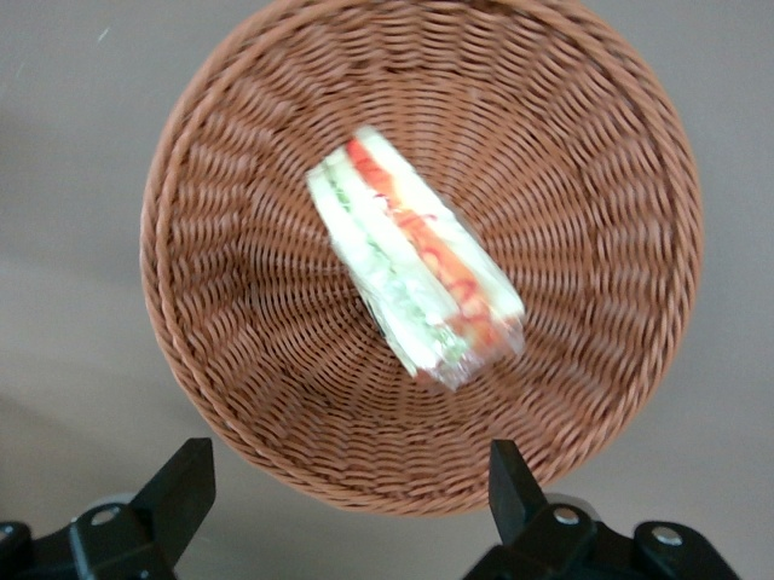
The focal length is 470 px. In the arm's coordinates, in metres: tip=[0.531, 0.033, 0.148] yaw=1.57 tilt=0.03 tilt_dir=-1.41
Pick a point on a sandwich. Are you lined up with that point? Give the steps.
Sandwich: at (411, 272)
Spot straight below the gripper: (376, 344)
Gap right in the image ~ 0.020 m
Gap up in the image ~ 0.056 m
Image right, in the arm's axes = (cos(yaw), sin(yaw)) = (cos(1.57), sin(1.57)) = (0.001, 1.000)
Image up, in the arm's axes = (-sin(yaw), cos(yaw)) = (-1.000, 0.001)
Move = gap right * image right + gap up * image up = 0.020 * (0.001, 1.000) + 0.056 * (-1.000, 0.001) = (-0.056, 0.020) m
Goal = tip + move = (0.531, 0.033) + (-0.056, 0.020) = (0.475, 0.053) m
Length of the move = sqrt((-0.056)**2 + 0.020**2) = 0.059 m
Lined up (within 0.02 m)? 0.059 >= 0.02, so no
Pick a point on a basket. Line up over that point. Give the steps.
Basket: at (241, 399)
Spot straight below the gripper: (376, 344)
Gap right in the image ~ -0.077 m
Gap up in the image ~ -0.025 m
Image right, in the arm's axes = (cos(yaw), sin(yaw)) = (cos(1.57), sin(1.57)) = (0.001, 1.000)
Image up, in the arm's axes = (-sin(yaw), cos(yaw)) = (-1.000, 0.001)
Move = gap right * image right + gap up * image up = -0.077 * (0.001, 1.000) + (-0.025) * (-1.000, 0.001) = (0.025, -0.077) m
Goal = tip + move = (0.531, 0.033) + (0.025, -0.077) = (0.556, -0.044) m
Length of the move = sqrt(0.025**2 + (-0.077)**2) = 0.081 m
Lined up already (within 0.02 m)? 0.081 >= 0.02, so no
